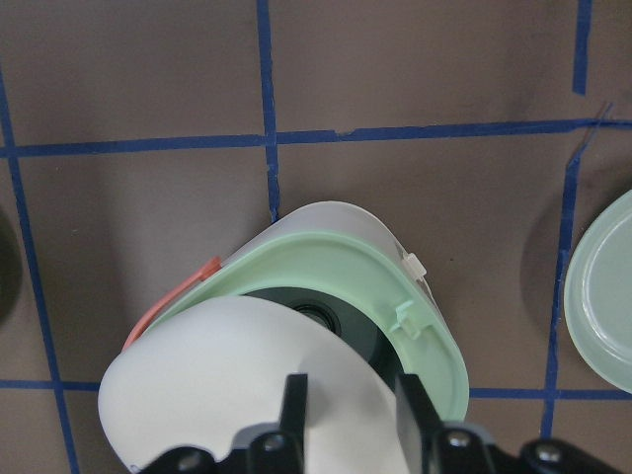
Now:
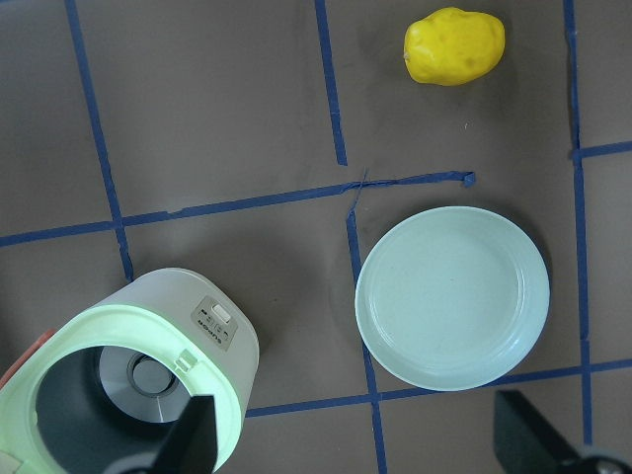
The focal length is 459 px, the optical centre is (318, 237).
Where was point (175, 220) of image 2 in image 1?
[343, 143]
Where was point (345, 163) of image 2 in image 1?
[582, 92]
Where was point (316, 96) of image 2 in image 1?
out of view
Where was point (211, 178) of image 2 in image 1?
[400, 93]
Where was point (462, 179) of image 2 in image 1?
out of view
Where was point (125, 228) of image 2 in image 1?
[279, 147]
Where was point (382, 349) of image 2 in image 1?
[585, 338]
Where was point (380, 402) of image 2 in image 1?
[557, 401]
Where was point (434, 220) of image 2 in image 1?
out of view
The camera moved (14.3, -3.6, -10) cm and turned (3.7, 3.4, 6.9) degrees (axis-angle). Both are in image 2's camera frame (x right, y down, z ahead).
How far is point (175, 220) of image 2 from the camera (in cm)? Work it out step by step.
In image 1: (343, 143)
Lens distortion: small
Without the rotation = (343, 143) rotated by (-3.7, -3.4, -6.9) degrees = (306, 173)
Parallax in x = 306 - 175 = 131 px
Pixels from centre = 306 - 318 = -12 px
Depth = (focal length * move right - pixels from centre * move ahead) / parallax = (459 * 14.3 - (-12) * (-10)) / 131 = (6563.7 - 120) / 131 = 6443.7 / 131 = 49.2 cm
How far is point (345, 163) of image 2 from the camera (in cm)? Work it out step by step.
In image 1: (582, 92)
Lens distortion: small
Without the rotation = (582, 92) rotated by (-3.7, -3.4, -6.9) degrees = (526, 100)
Parallax in x = 526 - 345 = 181 px
Pixels from centre = 526 - 318 = 208 px
Depth = (focal length * move right - pixels from centre * move ahead) / parallax = (459 * 14.3 - 208 * (-10)) / 181 = (6563.7 - (-2080)) / 181 = 8643.7 / 181 = 47.8 cm
